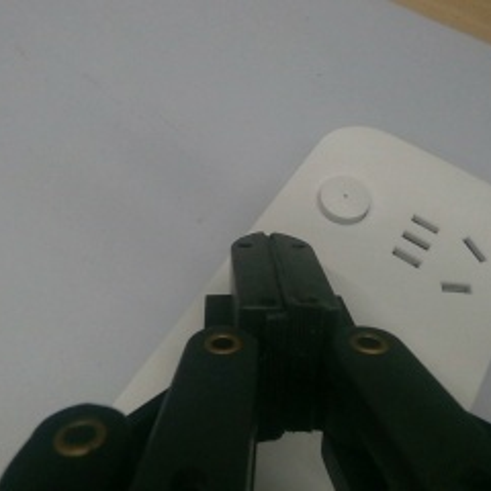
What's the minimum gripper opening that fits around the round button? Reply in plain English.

I'd put it at 1.4 cm.

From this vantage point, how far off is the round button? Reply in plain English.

12.5 cm, roughly.

